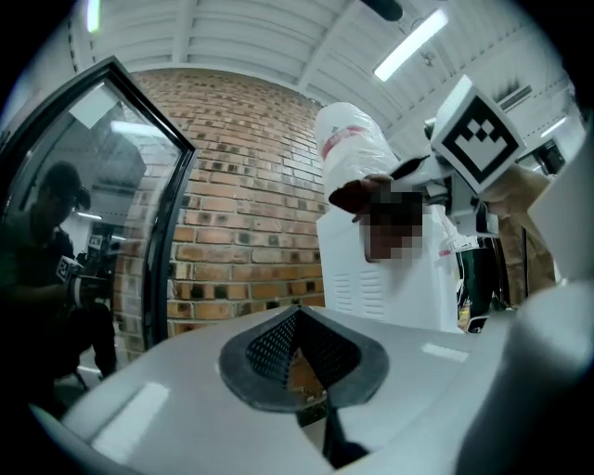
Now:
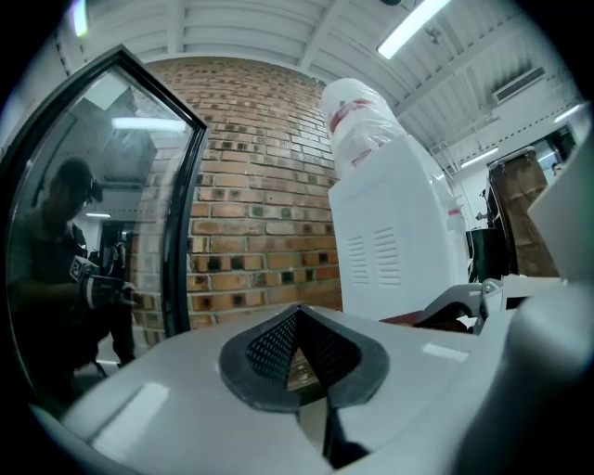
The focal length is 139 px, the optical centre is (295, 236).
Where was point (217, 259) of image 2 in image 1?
[201, 287]
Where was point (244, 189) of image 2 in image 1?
[231, 214]
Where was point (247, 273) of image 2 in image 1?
[231, 302]
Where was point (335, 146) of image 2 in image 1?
[326, 172]
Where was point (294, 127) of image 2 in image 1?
[287, 149]
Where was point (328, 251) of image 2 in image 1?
[315, 280]
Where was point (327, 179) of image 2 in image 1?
[317, 204]
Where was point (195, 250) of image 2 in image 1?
[178, 276]
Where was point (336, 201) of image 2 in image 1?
[324, 235]
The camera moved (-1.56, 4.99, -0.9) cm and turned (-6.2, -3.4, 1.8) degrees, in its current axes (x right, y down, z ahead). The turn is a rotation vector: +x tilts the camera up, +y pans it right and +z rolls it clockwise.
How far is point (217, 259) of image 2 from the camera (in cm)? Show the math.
Match in image 1: (201, 287)
Lens distortion: too large to triangulate
Depth ≈ 40.6 cm
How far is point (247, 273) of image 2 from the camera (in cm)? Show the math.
Match in image 1: (231, 302)
Lens distortion: too large to triangulate
Depth ≈ 43.2 cm
